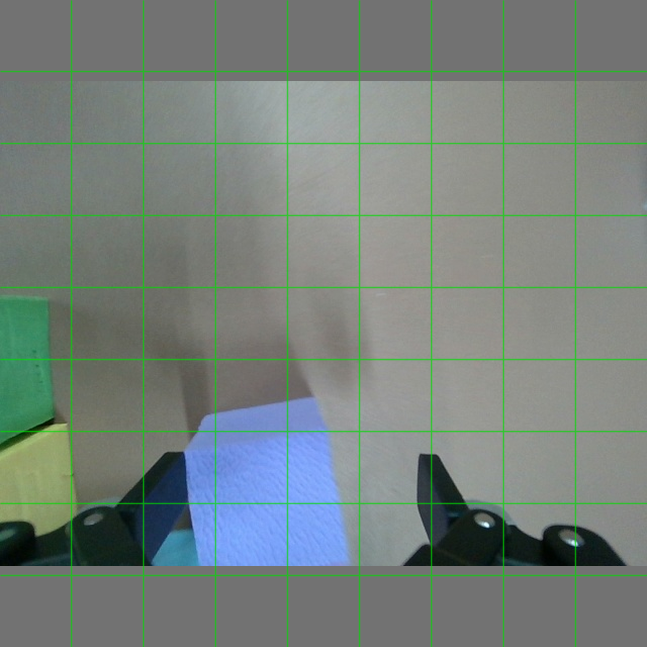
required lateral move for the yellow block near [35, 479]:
left
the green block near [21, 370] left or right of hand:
left
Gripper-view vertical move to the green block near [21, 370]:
up
